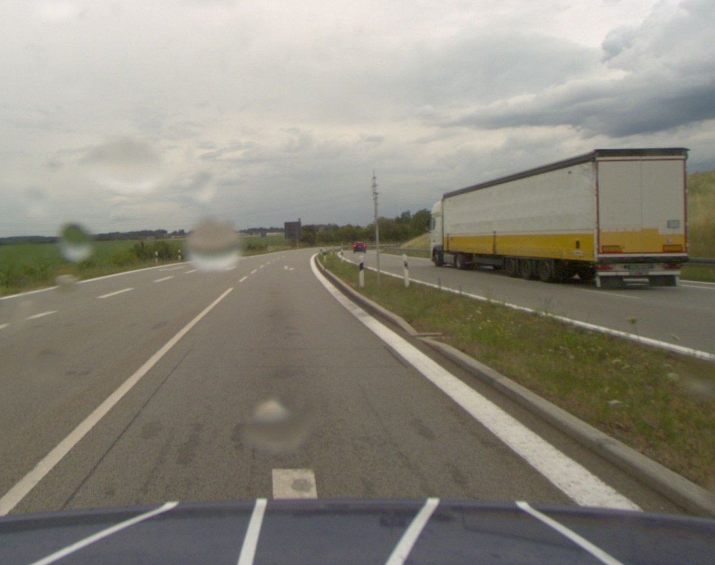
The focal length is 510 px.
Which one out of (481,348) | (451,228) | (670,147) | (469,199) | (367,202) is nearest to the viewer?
(481,348)

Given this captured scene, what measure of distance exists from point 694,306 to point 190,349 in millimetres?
11747

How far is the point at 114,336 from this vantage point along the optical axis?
27.7 ft

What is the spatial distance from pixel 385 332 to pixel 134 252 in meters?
35.3

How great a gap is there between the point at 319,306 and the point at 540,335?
18.9 ft

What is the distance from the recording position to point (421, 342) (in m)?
8.45

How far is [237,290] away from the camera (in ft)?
55.2

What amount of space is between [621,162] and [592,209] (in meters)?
1.62

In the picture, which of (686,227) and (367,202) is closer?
(686,227)

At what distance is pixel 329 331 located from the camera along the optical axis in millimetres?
9452

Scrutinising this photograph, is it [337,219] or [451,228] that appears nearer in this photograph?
[337,219]

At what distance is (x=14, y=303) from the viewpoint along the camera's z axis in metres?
13.3

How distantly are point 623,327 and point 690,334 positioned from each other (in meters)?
0.89

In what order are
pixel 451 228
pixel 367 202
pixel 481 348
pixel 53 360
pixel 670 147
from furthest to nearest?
pixel 451 228 → pixel 367 202 → pixel 670 147 → pixel 481 348 → pixel 53 360

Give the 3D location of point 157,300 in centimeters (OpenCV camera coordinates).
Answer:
(-581, 53, 1390)

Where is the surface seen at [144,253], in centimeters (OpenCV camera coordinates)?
(-1767, -232, 3914)

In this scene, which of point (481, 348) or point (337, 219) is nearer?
point (481, 348)

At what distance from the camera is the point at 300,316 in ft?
36.5

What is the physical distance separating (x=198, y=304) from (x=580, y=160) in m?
12.2

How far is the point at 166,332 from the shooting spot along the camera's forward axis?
899 cm

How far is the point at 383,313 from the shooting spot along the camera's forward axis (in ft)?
36.3

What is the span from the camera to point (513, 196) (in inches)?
825

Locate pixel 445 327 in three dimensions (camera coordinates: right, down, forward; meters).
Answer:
(1.47, 0.80, 9.78)
